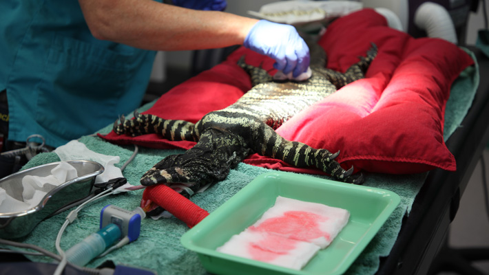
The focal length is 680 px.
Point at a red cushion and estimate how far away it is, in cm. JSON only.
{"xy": [355, 111], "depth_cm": 119.8}
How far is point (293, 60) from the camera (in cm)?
134.4
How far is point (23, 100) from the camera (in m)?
1.327
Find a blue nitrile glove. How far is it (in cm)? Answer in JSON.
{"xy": [279, 46], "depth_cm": 132.2}
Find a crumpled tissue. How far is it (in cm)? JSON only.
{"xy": [89, 155], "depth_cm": 112.7}
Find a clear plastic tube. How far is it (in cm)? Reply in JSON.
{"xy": [93, 245], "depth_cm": 87.7}
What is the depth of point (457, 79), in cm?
151.3
